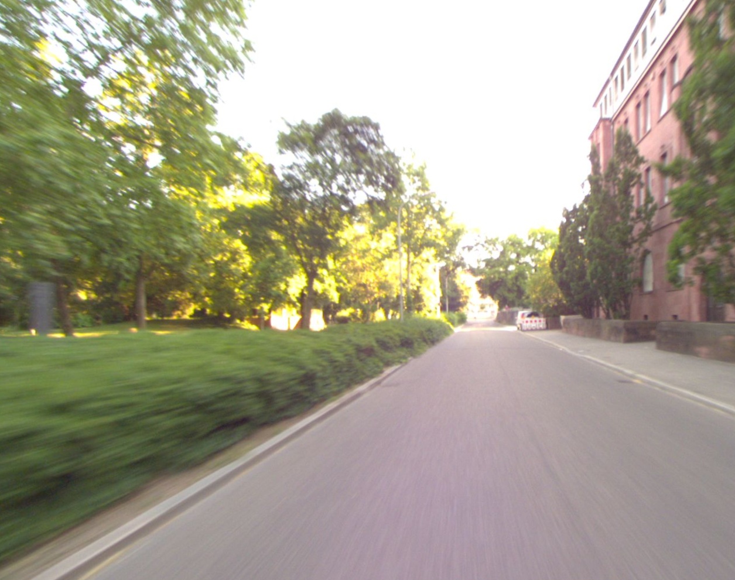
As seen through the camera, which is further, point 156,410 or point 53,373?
point 53,373

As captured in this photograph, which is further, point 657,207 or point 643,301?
point 643,301

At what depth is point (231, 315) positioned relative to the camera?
198 ft

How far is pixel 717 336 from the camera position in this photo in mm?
13257

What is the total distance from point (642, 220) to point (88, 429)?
2691 centimetres

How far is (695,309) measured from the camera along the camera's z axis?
21416 millimetres

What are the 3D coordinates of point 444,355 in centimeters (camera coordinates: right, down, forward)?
(339, 277, 2198)

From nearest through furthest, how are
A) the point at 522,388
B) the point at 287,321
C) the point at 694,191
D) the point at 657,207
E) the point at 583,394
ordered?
the point at 583,394 < the point at 522,388 < the point at 694,191 < the point at 657,207 < the point at 287,321

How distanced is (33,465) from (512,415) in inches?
259

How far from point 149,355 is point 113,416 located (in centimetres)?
298

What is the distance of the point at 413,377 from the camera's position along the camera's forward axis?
1514cm

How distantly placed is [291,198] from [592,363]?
11370mm

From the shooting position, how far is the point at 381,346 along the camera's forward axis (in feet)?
61.9

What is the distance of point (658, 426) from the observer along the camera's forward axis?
7325 millimetres

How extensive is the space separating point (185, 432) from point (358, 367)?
785 cm

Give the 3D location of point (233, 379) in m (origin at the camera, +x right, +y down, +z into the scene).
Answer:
(-1.57, 1.12, 6.88)

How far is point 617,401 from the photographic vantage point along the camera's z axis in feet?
31.5

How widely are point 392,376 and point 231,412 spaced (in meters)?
9.08

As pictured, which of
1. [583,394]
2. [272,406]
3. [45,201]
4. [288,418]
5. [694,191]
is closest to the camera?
[272,406]

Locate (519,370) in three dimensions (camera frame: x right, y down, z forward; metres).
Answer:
(4.69, 2.43, 15.45)

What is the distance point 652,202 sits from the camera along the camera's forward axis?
25212 mm

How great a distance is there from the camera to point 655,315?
86.8 feet

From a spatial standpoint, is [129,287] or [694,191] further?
[129,287]
